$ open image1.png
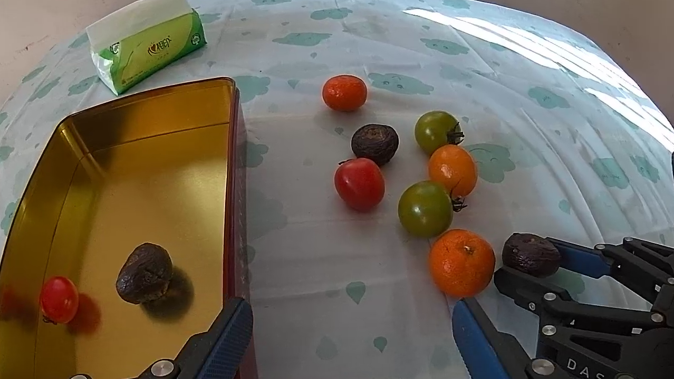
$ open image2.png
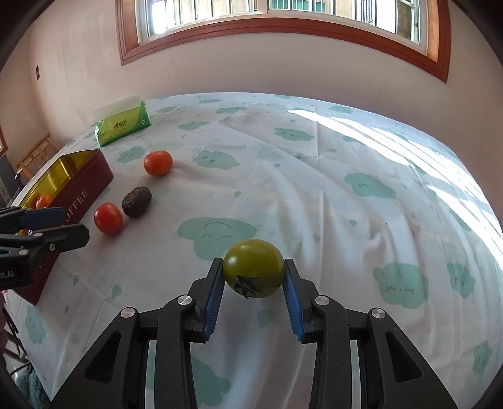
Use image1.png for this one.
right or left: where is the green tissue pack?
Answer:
Left.
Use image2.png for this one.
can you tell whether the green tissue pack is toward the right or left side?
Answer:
Left.
